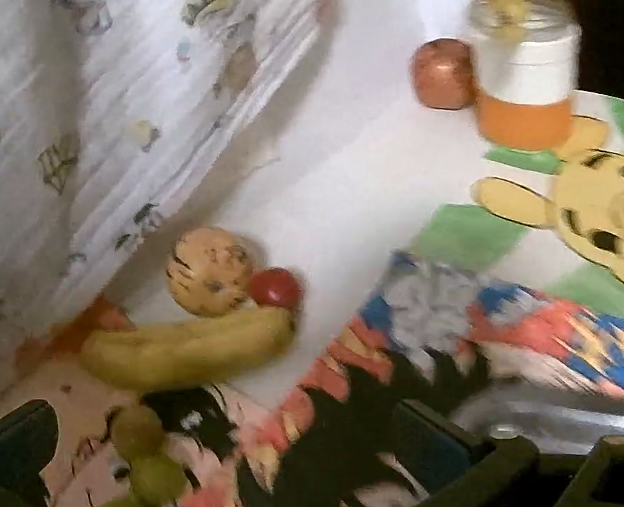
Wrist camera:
camera range to the surface at (68,332): 11.5 inches.
farther-by the banana located at (190,353) vs the grapes located at (141,476): 1.7 inches.
the surface at (382,23) range from camera: 16.7 inches.
the surface at (255,344) distance to camera: 10.3 inches.
the surface at (361,225)-the surface at (57,295) closer to camera: The surface at (57,295).
the surface at (255,344) distance from the grapes located at (141,476): 3.4 inches.
true distance the banana located at (190,353) to the surface at (57,295): 3.4 inches.
farther object (the surface at (419,80) | the surface at (543,73)): The surface at (419,80).
